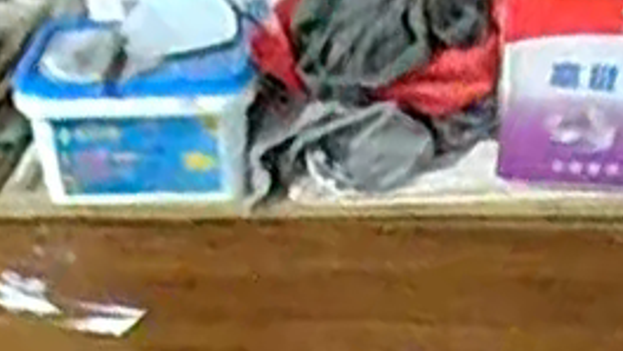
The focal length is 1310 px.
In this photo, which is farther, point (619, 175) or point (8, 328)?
point (8, 328)

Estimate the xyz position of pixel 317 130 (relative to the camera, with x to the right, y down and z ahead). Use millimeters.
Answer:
(6, -45, 1329)

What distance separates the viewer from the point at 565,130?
1.28 m

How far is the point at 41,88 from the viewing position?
1.28m

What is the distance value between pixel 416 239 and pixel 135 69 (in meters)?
0.33

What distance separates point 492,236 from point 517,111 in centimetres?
13.8

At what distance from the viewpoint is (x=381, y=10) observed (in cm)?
129.4

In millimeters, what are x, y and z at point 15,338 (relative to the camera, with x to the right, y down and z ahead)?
(-329, 181, 1462)

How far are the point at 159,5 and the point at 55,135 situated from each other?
0.20 meters

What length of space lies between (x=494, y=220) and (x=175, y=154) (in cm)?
33.1

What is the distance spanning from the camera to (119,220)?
1371 mm

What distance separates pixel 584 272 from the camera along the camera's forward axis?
4.480 ft

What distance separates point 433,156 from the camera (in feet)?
4.36

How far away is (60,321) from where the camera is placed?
1.44 meters

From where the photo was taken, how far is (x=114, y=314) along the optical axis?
1.44m

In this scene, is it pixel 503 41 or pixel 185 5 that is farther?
pixel 185 5

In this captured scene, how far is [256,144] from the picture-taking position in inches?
52.25

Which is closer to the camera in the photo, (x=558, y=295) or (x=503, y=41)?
(x=503, y=41)

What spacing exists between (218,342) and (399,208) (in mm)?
278

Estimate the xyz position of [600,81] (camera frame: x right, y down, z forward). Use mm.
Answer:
(275, -90, 1249)

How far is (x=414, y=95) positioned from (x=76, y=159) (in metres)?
0.34
